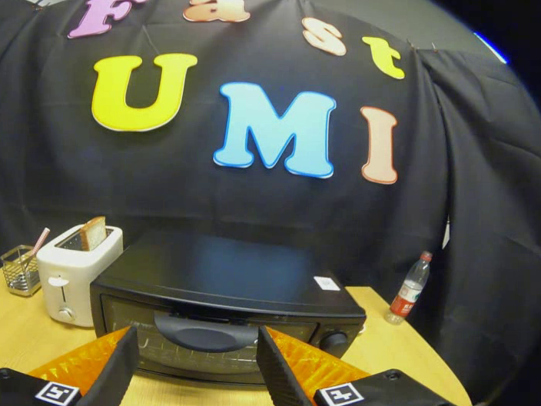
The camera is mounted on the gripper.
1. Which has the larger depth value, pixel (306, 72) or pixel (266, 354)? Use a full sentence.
Comparing pixel (306, 72) with pixel (266, 354), the object at greater depth is pixel (306, 72).
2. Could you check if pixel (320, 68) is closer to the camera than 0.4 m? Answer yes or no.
No.
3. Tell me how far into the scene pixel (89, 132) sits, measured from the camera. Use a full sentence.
The depth of pixel (89, 132) is 0.558 m.
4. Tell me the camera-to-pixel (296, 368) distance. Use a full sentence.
Seen from the camera, pixel (296, 368) lies at a depth of 0.088 m.
